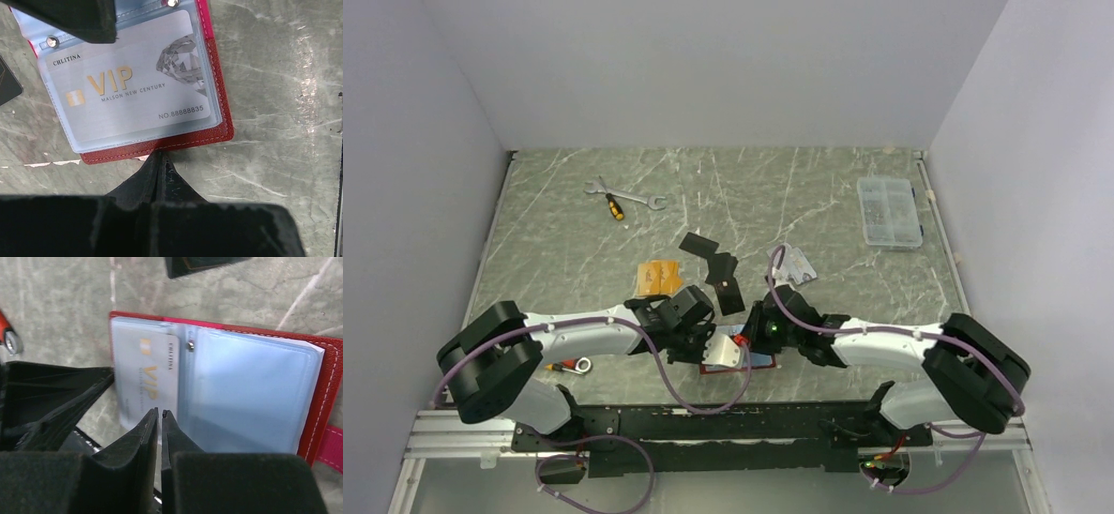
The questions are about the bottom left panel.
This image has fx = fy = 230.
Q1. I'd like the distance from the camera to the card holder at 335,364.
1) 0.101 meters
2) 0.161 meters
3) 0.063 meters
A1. 1)

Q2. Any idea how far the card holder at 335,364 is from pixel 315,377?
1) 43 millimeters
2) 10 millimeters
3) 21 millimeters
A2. 2)

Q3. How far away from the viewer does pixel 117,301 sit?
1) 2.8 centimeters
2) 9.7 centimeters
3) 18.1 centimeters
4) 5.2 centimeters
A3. 3)

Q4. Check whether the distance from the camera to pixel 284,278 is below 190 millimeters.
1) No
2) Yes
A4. 2)

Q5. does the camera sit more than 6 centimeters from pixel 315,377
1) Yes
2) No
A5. 1)

